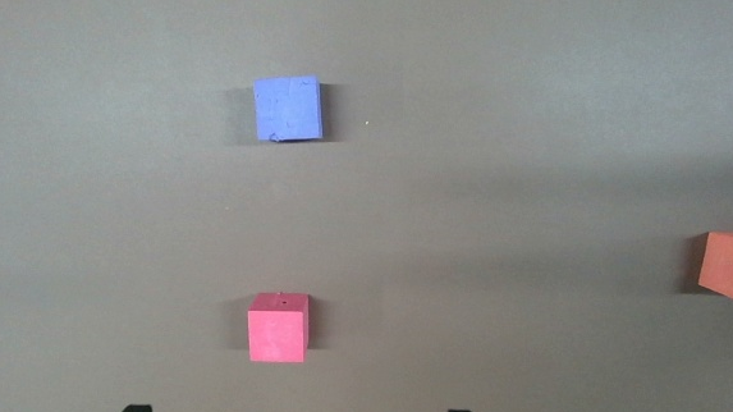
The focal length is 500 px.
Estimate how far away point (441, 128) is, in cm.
53.6
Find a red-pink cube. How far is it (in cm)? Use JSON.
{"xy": [279, 326], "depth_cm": 53.2}
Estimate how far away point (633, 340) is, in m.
0.580
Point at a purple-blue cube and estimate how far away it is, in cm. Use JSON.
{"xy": [289, 109], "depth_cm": 48.0}
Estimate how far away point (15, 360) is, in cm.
62.0
